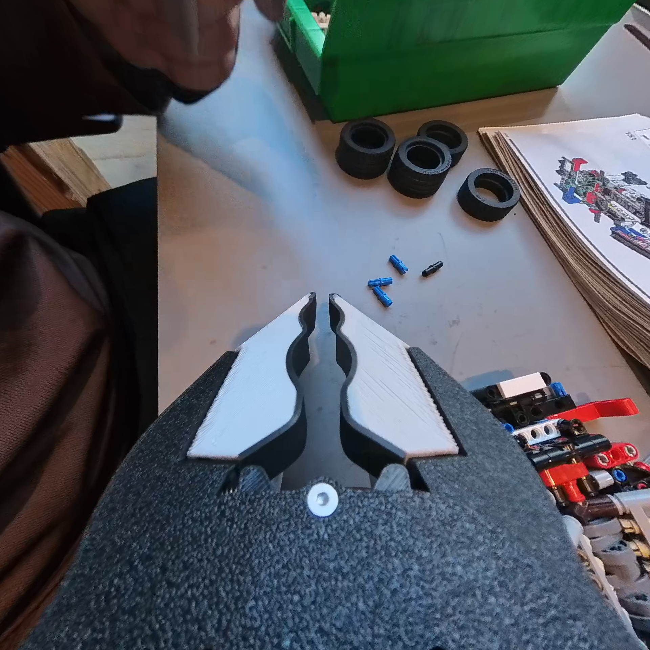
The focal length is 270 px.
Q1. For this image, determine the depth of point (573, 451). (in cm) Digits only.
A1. 12.1

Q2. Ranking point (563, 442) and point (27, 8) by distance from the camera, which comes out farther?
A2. point (27, 8)

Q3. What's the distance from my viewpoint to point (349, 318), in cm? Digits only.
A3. 11.4

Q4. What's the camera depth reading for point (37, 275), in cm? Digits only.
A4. 17.0

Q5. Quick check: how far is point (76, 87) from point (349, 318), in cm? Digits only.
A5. 26.9

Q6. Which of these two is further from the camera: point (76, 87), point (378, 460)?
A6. point (76, 87)

